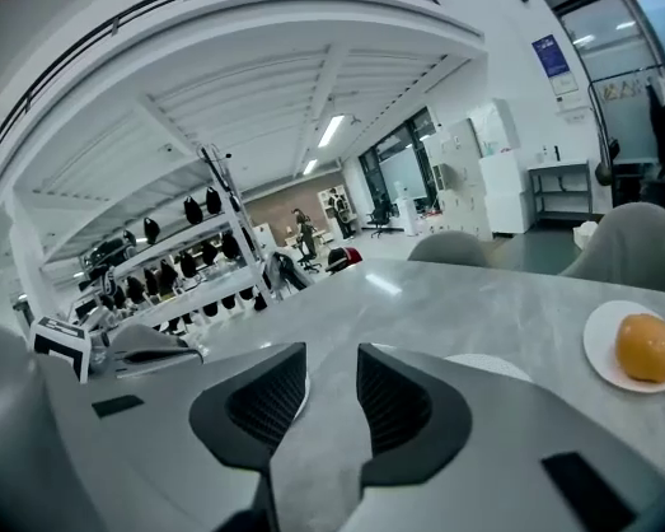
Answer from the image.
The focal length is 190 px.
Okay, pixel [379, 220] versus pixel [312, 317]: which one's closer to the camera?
pixel [312, 317]

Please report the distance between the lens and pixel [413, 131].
approximately 3.41 m

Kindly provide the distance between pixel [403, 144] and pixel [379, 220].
approximately 2.02 m

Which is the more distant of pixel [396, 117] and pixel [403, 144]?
pixel [403, 144]

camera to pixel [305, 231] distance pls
approximately 4.18 m

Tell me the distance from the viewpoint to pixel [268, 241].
approximately 4.71 m

